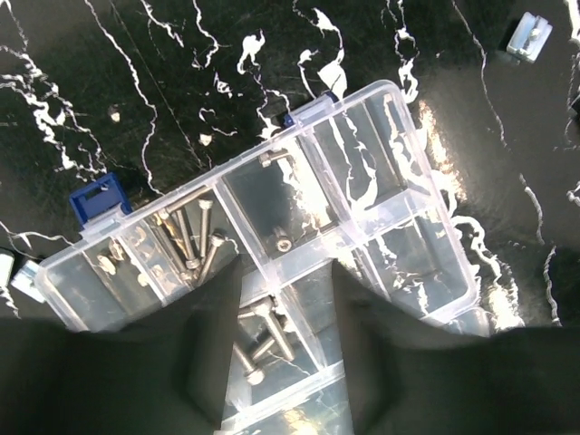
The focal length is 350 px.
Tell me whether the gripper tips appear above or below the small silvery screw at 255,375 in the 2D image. above
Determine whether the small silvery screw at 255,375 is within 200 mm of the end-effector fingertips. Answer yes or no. yes
